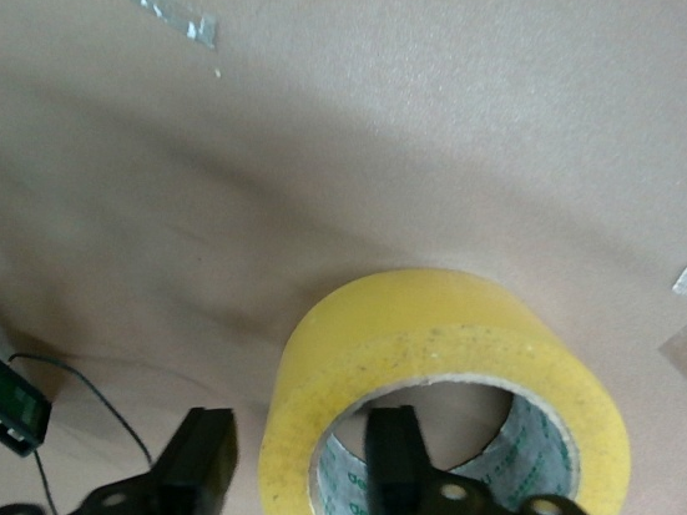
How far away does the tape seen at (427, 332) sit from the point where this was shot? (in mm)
Looks like 123 mm.
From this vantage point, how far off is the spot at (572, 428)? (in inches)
About 5.2 in from the camera.
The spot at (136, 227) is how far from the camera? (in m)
That's 0.168 m.
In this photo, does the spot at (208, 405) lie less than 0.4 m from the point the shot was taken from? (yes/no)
yes
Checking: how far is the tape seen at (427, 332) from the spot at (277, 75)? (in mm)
Estimated: 93 mm.
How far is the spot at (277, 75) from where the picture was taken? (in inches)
The spot at (277, 75) sits about 6.1 in away.
